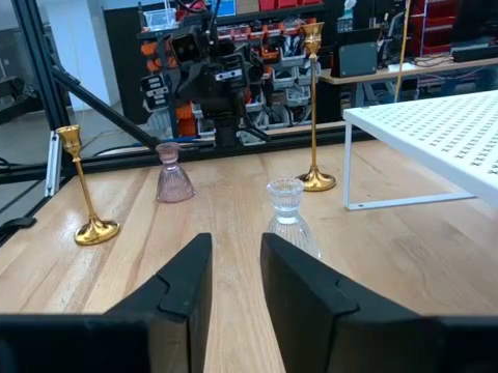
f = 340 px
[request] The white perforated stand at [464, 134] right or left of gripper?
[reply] right
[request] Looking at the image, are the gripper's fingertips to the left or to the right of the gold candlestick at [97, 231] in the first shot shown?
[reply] right
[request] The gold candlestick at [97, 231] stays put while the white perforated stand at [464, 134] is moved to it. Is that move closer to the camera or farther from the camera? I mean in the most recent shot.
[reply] farther
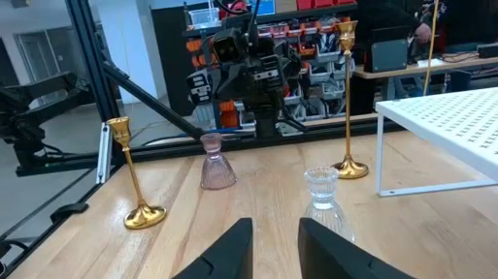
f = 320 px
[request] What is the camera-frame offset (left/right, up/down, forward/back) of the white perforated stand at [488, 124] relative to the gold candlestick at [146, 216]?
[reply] right: 37.4cm, then up: 10.9cm, then back: 19.6cm
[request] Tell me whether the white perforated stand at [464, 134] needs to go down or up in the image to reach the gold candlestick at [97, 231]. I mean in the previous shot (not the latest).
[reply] down
